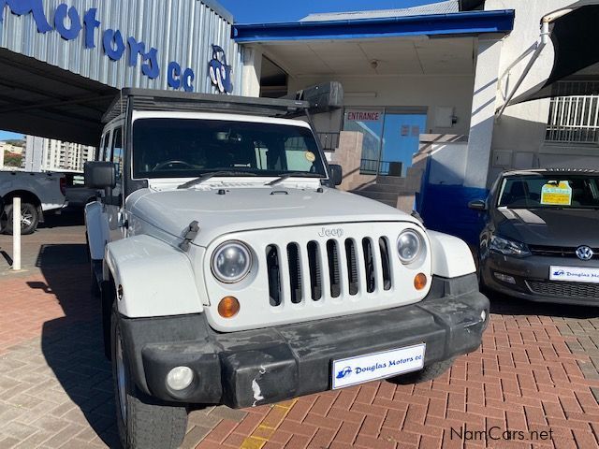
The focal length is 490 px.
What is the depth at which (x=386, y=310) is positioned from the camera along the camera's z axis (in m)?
2.81

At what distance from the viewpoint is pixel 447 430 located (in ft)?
9.79

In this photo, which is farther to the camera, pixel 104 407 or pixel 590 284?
pixel 590 284

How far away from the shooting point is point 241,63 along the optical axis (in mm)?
12633

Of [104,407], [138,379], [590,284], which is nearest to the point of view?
[138,379]

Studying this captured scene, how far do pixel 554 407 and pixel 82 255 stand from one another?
7.83 metres

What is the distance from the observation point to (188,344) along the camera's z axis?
224 cm

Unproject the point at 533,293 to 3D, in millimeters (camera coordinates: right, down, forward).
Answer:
(2391, 704, 5047)

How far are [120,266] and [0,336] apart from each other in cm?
277

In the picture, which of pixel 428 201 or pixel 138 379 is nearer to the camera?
pixel 138 379

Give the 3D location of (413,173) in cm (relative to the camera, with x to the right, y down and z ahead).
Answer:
(246, -110, 1067)

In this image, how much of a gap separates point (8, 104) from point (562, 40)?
14041 millimetres

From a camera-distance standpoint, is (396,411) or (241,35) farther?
(241,35)

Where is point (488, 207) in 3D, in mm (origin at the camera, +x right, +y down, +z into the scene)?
(2433, -223, 6359)

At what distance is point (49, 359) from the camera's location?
12.8 ft

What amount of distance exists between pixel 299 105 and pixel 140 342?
282cm

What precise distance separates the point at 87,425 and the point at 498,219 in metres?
4.70

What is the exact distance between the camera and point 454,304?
285cm

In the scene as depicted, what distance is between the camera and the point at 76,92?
12.0 m

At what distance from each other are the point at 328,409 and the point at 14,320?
134 inches

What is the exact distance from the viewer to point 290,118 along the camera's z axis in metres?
4.51

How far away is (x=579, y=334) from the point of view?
4.88 metres

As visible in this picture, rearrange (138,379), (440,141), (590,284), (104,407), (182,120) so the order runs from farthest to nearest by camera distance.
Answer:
1. (440,141)
2. (590,284)
3. (182,120)
4. (104,407)
5. (138,379)
